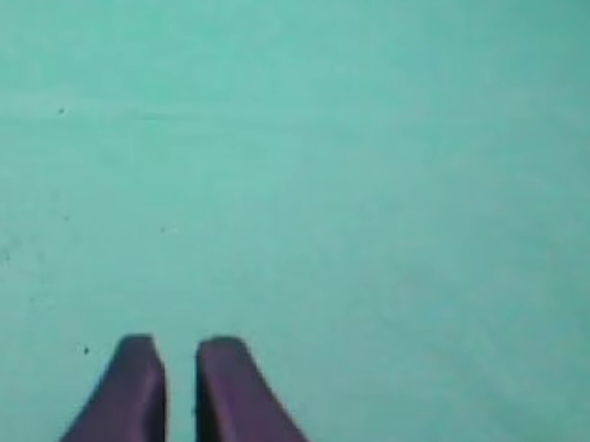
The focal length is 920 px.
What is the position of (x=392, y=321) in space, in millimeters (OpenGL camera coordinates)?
(32, -33, -320)

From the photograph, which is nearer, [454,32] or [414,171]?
[414,171]

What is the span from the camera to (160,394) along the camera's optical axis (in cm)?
10.1

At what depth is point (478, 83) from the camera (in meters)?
0.419

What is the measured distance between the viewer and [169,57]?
16.65 inches

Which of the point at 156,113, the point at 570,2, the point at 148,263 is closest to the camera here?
the point at 148,263

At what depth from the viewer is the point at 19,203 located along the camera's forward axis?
348mm

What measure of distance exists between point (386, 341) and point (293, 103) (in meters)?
0.130

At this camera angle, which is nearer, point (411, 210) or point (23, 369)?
point (23, 369)

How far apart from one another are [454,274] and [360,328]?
0.043m

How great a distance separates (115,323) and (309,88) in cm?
15.3

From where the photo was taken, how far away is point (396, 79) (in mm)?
419

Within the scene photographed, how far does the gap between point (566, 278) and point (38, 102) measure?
224 millimetres

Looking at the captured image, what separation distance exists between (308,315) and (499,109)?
14.5cm

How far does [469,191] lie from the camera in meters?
0.368

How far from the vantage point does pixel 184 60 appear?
0.421 m

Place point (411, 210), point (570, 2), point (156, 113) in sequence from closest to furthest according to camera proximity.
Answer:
point (411, 210) < point (156, 113) < point (570, 2)

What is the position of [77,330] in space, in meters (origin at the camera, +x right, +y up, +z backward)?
(-0.073, -0.037, -0.307)

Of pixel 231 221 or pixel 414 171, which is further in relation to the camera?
pixel 414 171

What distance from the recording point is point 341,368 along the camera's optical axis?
30.5 centimetres

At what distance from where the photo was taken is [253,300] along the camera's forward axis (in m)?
0.322

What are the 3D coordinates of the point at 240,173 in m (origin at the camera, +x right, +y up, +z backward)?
(-0.022, 0.019, -0.368)

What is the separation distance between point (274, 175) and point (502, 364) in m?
0.112
